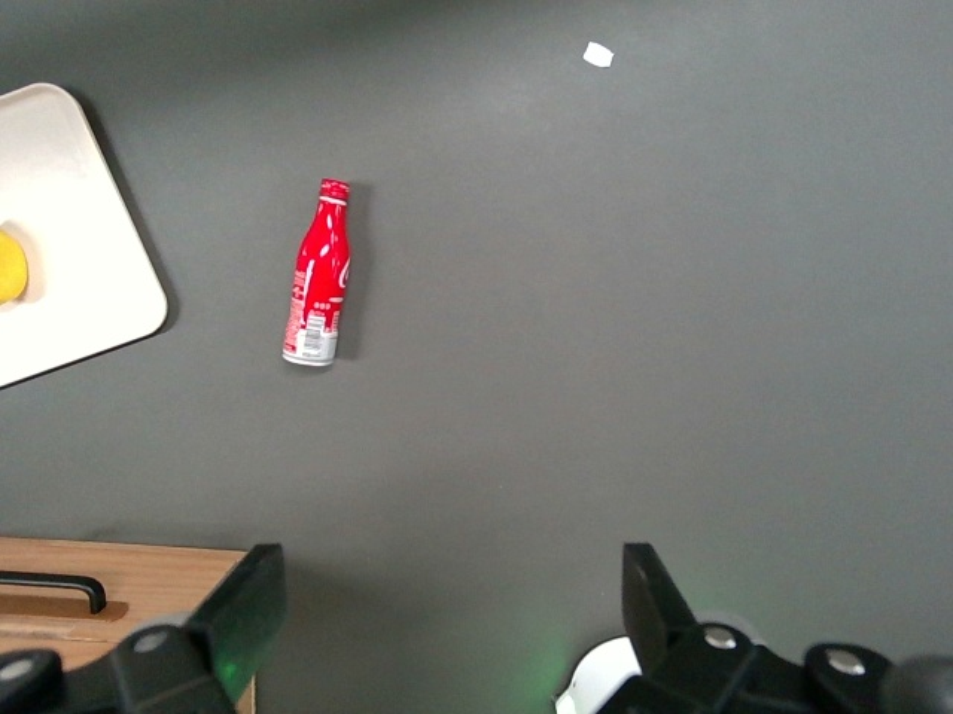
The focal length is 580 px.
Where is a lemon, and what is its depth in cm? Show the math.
Position in the image: (11, 253)
Edges: (14, 240), (14, 298)
Span in the image = 298 - 240 = 58 px
Real span: about 6.0 cm
Distance from the camera = focal length * real span / span in the image = 580 * 6.0 / 58 = 60.0 cm
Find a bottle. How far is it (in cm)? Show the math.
Position in the image: (322, 267)
Edges: (305, 365), (337, 180)
Span in the image = sqrt((337 - 305)^2 + (365 - 180)^2) = 188 px
Real span: about 19.3 cm
Distance from the camera = focal length * real span / span in the image = 580 * 19.3 / 188 = 59.5 cm
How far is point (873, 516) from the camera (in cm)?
66.4
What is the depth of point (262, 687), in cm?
68.6
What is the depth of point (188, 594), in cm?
56.7
